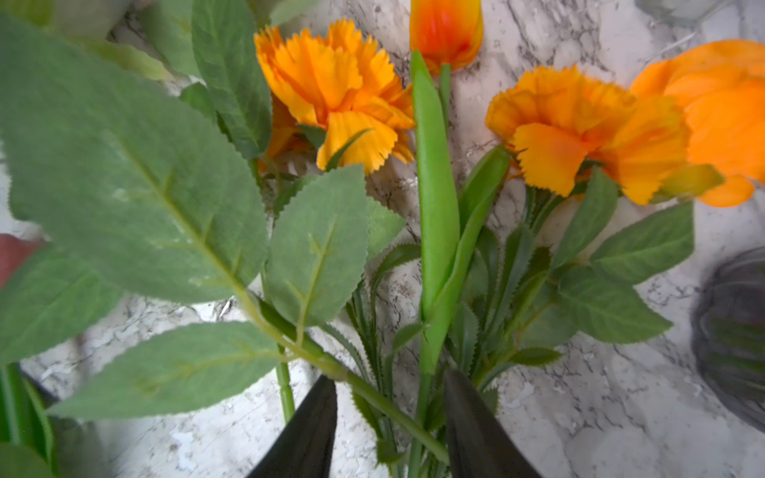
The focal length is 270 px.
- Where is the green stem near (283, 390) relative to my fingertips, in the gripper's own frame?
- 4.6 cm left, 2.2 cm down, 1.5 cm forward
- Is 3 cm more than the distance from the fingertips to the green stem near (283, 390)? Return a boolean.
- false
